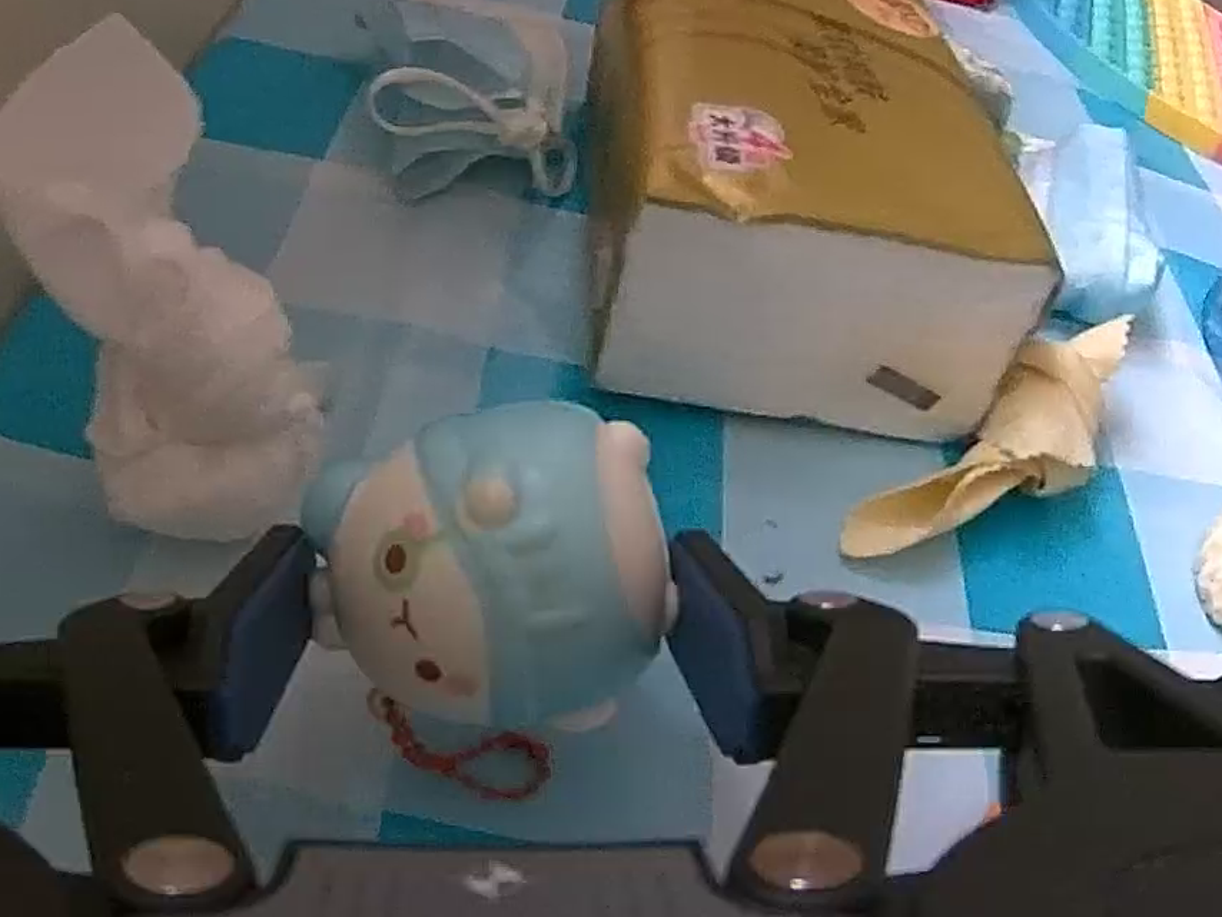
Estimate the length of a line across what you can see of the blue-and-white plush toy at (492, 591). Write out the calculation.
Actual size ≈ 4.0 cm
Opposite edges: (471, 414), (509, 726)
Apparent size = √((509 - 471)² + (726 - 414)²) = 314 px
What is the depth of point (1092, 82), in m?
0.415
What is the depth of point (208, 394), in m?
0.176
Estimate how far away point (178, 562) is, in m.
0.192
